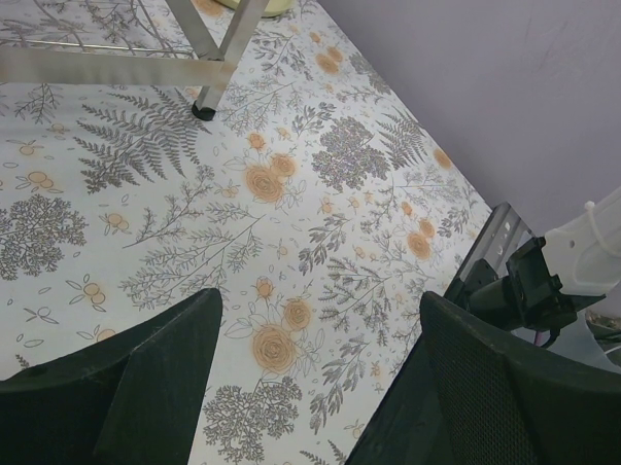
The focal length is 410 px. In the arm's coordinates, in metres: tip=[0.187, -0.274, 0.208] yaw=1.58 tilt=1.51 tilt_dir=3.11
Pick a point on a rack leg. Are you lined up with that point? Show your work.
Rack leg: at (212, 63)
Going straight down, the gripper lands at: (168, 406)
Gap right in the image ~ -0.048 m, after correcting for the viewing angle (in raw pixels, the point is right of the landing spot)
Gap up in the image ~ 0.262 m
Image right, in the arm's axes = (cos(yaw), sin(yaw)) = (cos(1.58), sin(1.58)) = (-0.009, 1.000)
Image up, in the arm's axes = (-sin(yaw), cos(yaw)) = (-1.000, -0.009)
Move = gap right * image right + gap up * image up = -0.048 * (-0.009, 1.000) + 0.262 * (-1.000, -0.009) = (-0.262, -0.050) m
Target = tip + move = (0.187, -0.274) + (-0.262, -0.050) = (-0.075, -0.324) m
Distance to move = sqrt((-0.262)**2 + (-0.050)**2) = 0.267 m
Lined up (within 0.02 m)? 0.267 >= 0.02, so no
